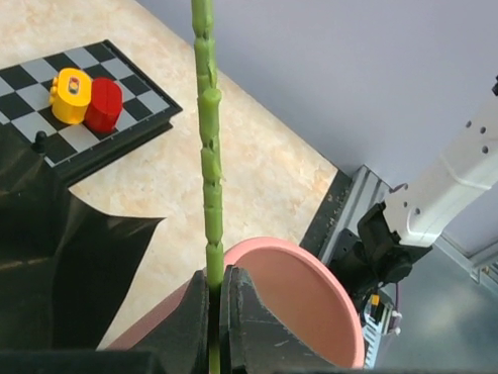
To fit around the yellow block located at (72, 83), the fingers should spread four centimetres.
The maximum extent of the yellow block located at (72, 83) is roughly seven centimetres.
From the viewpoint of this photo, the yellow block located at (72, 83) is fifty-one centimetres away.
